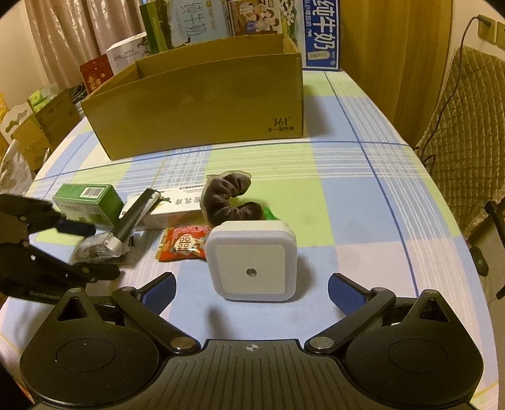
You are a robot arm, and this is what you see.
Operator: Would making a life-size cutout of the cardboard box at (202,104) as large as the white night light at (252,262) really is require scaling it down?
Robot: Yes
Operator: Would the gripper need to open wider for the cardboard box at (202,104) than for the white night light at (252,262)?
Robot: Yes
